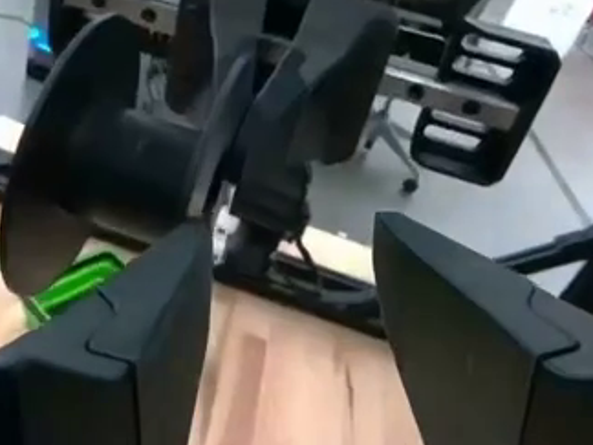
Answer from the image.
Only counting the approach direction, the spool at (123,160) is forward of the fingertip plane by 1 inch.
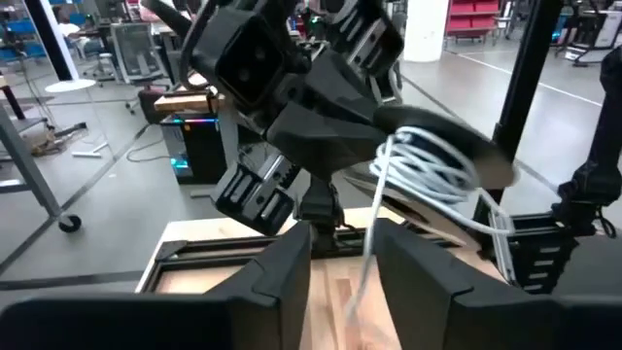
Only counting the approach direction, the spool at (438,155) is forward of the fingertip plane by 1 inch.
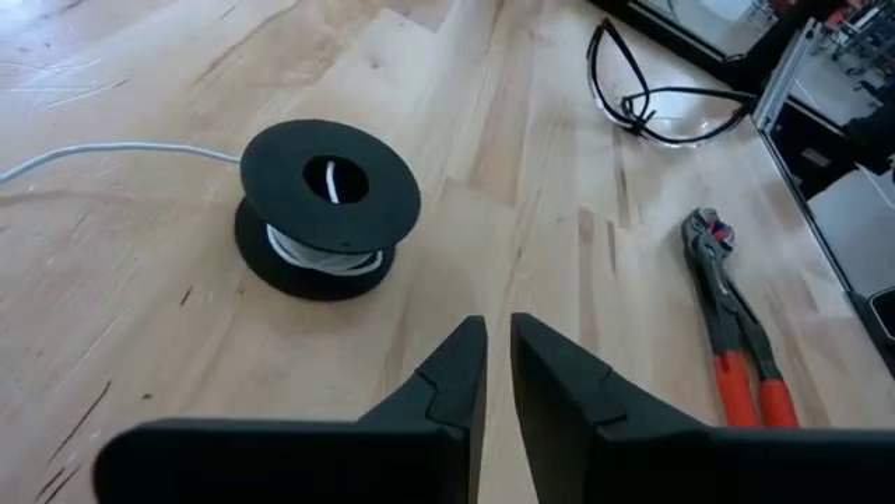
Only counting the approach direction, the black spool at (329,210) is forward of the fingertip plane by 2 inches.
